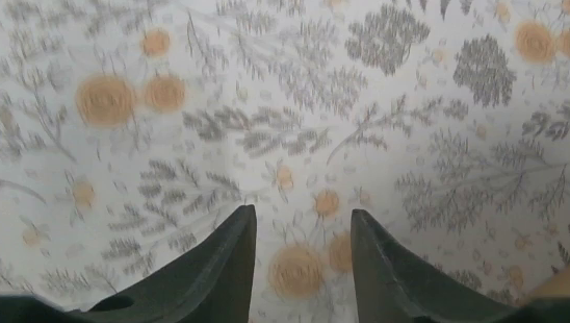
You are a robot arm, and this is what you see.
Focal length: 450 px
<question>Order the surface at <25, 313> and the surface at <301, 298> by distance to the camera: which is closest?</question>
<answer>Depth-wise, of the surface at <25, 313> and the surface at <301, 298>, the nearer is the surface at <25, 313>.</answer>
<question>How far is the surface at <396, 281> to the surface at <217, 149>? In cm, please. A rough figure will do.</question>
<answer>Measured point to point, the surface at <396, 281> and the surface at <217, 149> are 26cm apart.</answer>
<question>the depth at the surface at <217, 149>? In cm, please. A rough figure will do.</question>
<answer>Measured from the camera, the surface at <217, 149> is 33cm away.</answer>
